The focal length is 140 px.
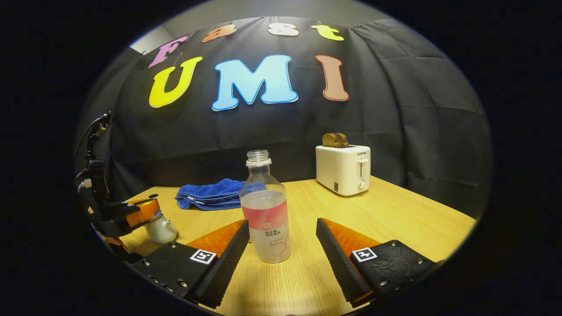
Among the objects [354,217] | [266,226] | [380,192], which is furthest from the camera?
[380,192]

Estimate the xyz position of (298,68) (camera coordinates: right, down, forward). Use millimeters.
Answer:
(87, -532, 567)

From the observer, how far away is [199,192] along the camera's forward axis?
0.455m

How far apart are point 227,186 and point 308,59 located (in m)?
0.806

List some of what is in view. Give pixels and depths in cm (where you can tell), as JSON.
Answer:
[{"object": "white teapot", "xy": [160, 229]}, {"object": "white toaster", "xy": [343, 169], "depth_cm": 40.1}, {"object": "desk", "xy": [395, 215], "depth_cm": 24.6}, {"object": "water bottle", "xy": [265, 210]}]

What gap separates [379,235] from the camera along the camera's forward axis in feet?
0.646

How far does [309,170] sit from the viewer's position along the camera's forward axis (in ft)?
2.105

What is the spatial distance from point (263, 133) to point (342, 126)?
38.1cm

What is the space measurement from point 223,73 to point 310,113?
0.493 metres

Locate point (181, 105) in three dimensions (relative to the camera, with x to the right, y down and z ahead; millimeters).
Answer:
(-498, -312, 519)

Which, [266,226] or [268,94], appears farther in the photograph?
[268,94]

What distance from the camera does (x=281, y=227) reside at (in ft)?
0.551

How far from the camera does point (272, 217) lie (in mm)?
159

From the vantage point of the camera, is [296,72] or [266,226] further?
[296,72]

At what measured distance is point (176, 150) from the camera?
0.554m

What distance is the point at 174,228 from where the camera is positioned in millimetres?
224

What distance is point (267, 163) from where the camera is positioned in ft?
0.556

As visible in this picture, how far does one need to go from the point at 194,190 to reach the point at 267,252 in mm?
422
